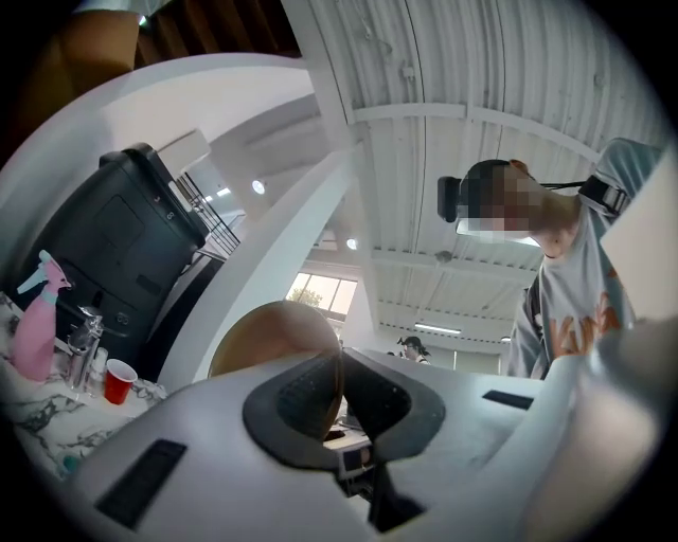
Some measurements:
Query: How far is point <345, 167> from me, looking through this camera (feet)? Tell me briefly.
Result: About 3.6ft from the camera.
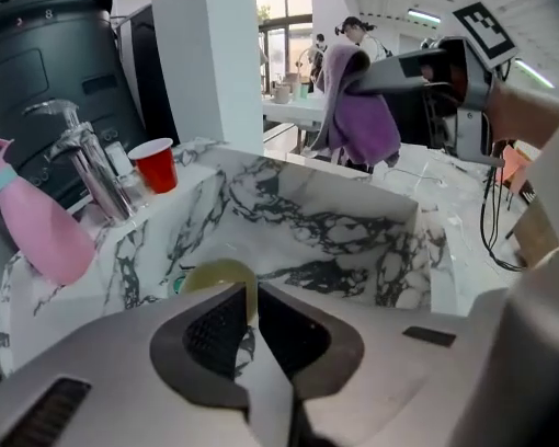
Query: How far is point <329, 95> from me, looking through this camera (feet)? Tell me briefly.
Result: About 0.4ft from the camera.
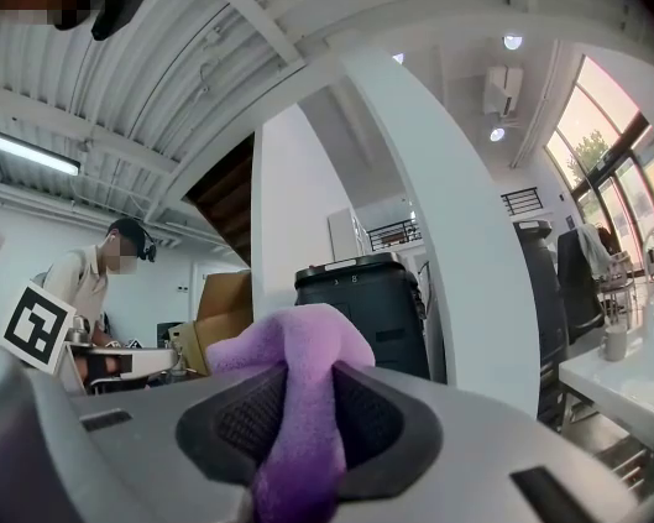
Query: How far is point <283, 265> from me, looking through this camera (feet)? Tell me briefly.
Result: About 3.6ft from the camera.
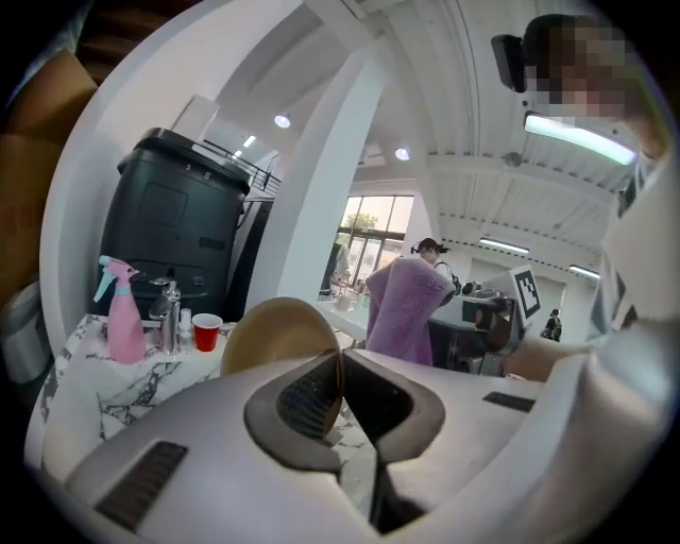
Query: How far is point <421, 275> from me, looking through this camera (feet)? Tell me briefly.
Result: About 0.4ft from the camera.
